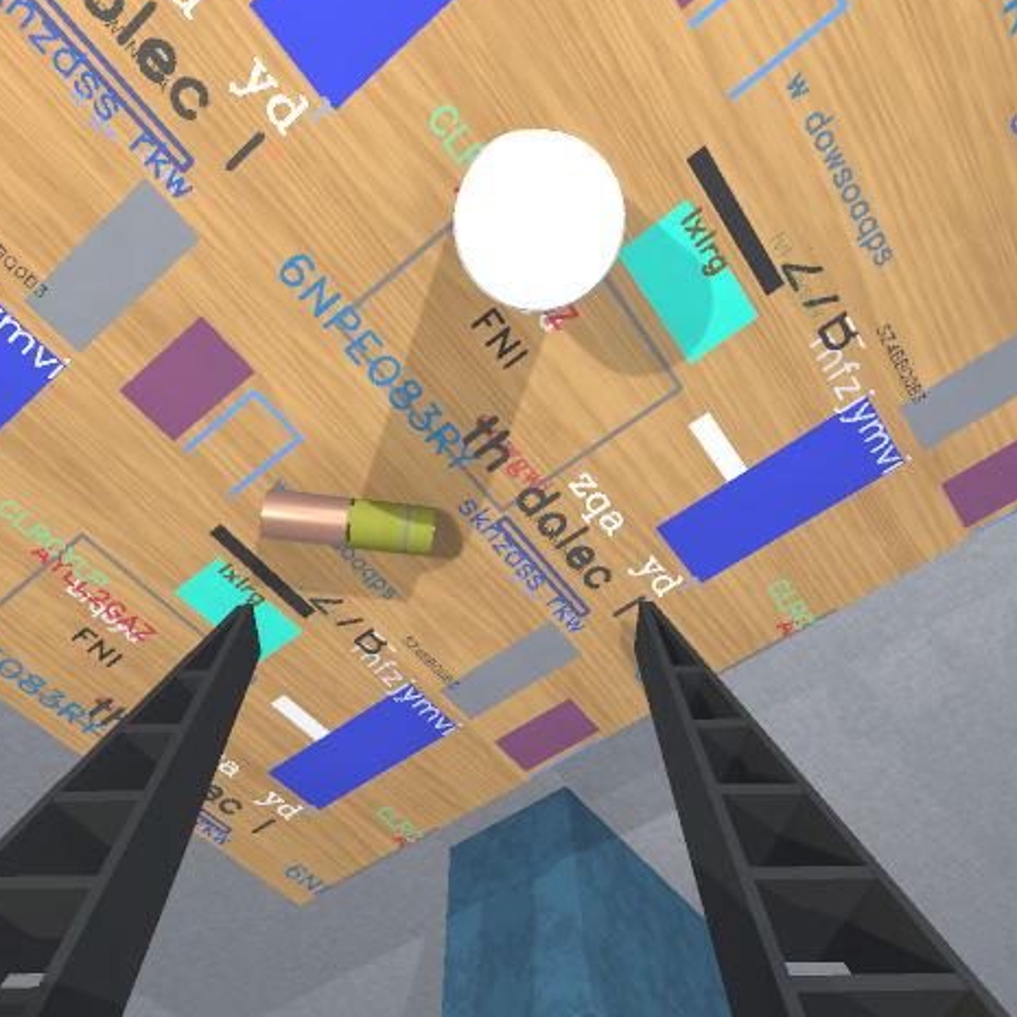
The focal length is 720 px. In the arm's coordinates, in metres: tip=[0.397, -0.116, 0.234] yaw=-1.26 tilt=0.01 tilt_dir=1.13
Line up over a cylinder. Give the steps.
Cylinder: at (539, 219)
Spot straight below the gripper: (467, 371)
Offset right in the picture ≈ 0.022 m
Offset up in the picture ≈ 0.064 m
Picture right, in the arm's axes = (cos(yaw), sin(yaw)) = (cos(-1.26), sin(-1.26)) = (0.306, -0.952)
Picture up, in the arm's axes = (-sin(yaw), cos(yaw)) = (0.952, 0.306)
Move = offset right × picture right + offset up × picture up = 0.022 × (0.306, -0.952) + 0.064 × (0.952, 0.306) = (0.068, -0.001) m
Goal = tip + move = (0.397, -0.116) + (0.068, -0.001) = (0.465, -0.117) m
Distance to move = √(0.068² + (-0.001)²) = 0.068 m
Lined up to begin with (within 0.02 m)? 0.068 ≥ 0.02, so no
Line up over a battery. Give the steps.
Battery: at (346, 521)
Spot straight below the gripper: (467, 371)
Offset right in the picture ≈ -0.050 m
Offset up in the picture ≈ -0.057 m
Picture right, in the arm's axes = (cos(yaw), sin(yaw)) = (cos(-1.26), sin(-1.26)) = (0.306, -0.952)
Picture up, in the arm's axes = (-sin(yaw), cos(yaw)) = (0.952, 0.306)
Move = offset right × picture right + offset up × picture up = -0.050 × (0.306, -0.952) + (-0.057) × (0.952, 0.306) = (-0.070, 0.030) m
Goal = tip + move = (0.397, -0.116) + (-0.070, 0.030) = (0.327, -0.086) m
Distance to move = √((-0.070)² + 0.030²) = 0.076 m
Lined up to begin with (within 0.02 m)? 0.076 ≥ 0.02, so no
